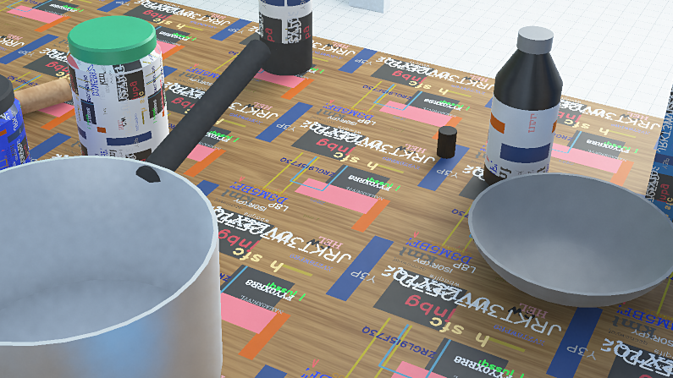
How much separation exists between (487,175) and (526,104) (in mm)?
90

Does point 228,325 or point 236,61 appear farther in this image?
point 236,61

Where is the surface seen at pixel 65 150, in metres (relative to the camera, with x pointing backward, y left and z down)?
(-0.891, 0.264, -0.037)

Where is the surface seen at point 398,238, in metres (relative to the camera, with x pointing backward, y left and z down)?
(-0.780, -0.053, 0.043)

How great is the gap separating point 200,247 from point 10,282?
155mm

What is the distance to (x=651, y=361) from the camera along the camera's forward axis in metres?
0.66

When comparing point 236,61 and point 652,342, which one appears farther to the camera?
point 236,61

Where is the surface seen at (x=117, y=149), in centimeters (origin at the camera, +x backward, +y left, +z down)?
(-80.3, 19.3, -3.5)

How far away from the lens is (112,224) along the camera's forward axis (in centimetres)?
69.4

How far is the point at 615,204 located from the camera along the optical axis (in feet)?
2.55

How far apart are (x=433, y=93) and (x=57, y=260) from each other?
1.539 feet

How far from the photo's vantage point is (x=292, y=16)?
1.00m

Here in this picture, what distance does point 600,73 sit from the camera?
270.3 centimetres

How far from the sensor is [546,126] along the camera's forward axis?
805mm

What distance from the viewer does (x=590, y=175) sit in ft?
2.85

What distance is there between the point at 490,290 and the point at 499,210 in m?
0.08

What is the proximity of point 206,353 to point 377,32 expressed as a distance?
2.41 metres

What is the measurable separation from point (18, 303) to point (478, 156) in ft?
1.47

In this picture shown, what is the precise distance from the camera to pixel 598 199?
78.5 centimetres

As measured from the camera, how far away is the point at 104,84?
0.77 metres
